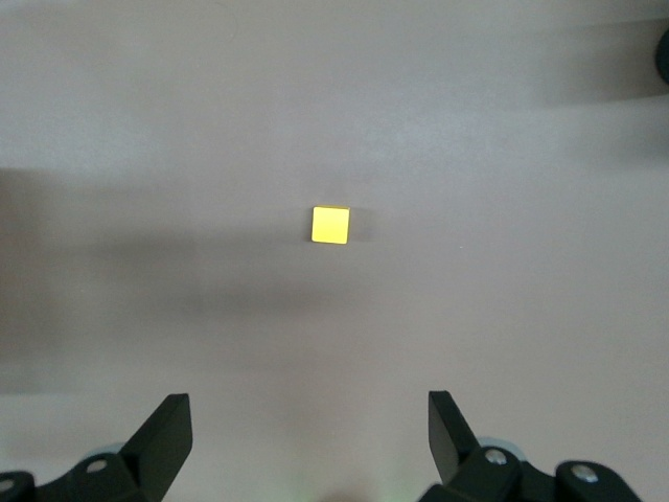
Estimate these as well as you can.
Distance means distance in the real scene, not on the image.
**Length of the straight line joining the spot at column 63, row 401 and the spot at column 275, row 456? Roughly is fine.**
15 in

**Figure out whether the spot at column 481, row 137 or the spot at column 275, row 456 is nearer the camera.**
the spot at column 481, row 137

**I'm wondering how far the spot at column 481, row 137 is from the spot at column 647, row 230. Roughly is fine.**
11 in

